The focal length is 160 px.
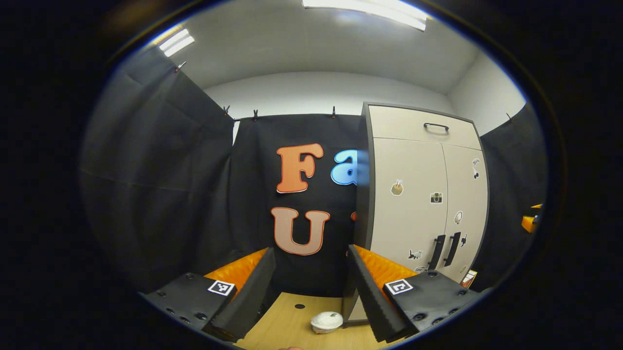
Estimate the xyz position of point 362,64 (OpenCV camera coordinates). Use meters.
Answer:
(0.650, -1.601, 1.385)

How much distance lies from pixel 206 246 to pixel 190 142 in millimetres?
643

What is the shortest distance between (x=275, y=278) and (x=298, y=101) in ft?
5.835

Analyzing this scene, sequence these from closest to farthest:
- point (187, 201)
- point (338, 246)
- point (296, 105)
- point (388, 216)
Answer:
point (388, 216) < point (187, 201) < point (338, 246) < point (296, 105)

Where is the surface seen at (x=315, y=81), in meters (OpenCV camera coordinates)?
(0.046, -1.230, 1.476)

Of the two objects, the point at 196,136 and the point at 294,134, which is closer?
the point at 196,136

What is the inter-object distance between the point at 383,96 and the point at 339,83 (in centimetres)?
53.3

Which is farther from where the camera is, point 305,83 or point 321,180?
point 305,83

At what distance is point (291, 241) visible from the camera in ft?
2.758

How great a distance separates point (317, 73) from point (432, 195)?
1.911m

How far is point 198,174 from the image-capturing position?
67.5 centimetres

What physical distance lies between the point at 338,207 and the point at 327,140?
47.6 centimetres

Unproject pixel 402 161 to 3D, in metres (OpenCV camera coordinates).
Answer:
(0.295, -0.056, 0.438)

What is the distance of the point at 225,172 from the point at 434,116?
1182mm

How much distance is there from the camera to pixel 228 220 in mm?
795

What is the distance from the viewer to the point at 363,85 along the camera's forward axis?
144.5 centimetres

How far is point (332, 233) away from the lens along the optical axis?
827mm

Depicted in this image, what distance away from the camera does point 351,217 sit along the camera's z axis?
2.734ft

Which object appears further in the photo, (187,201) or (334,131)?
(334,131)

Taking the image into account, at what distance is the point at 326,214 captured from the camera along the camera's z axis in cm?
84.4

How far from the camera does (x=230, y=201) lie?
0.830 meters

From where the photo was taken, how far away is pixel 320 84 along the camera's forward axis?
1463 mm

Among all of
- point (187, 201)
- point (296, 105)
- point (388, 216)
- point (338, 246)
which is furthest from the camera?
point (296, 105)
